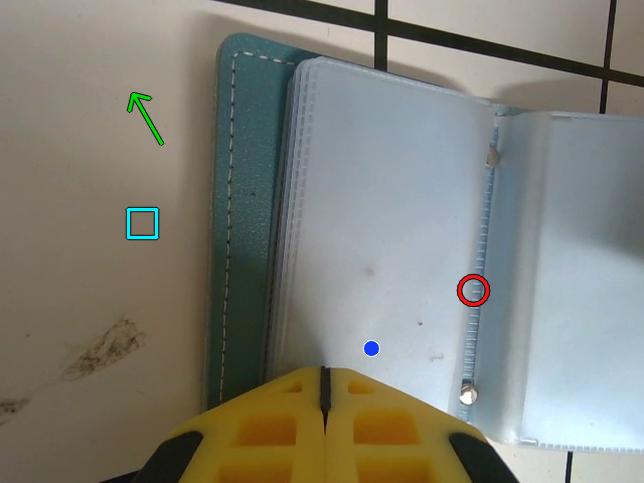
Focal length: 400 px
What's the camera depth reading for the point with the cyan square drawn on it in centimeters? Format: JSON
{"value_cm": 7.8}
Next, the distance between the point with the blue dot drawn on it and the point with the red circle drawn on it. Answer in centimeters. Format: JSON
{"value_cm": 3.5}
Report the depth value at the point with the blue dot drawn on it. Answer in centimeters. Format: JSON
{"value_cm": 9.5}
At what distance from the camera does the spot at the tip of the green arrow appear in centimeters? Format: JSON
{"value_cm": 7.4}
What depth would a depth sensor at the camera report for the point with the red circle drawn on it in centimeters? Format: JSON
{"value_cm": 10.9}
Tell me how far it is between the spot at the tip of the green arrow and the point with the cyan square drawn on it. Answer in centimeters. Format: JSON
{"value_cm": 2.4}
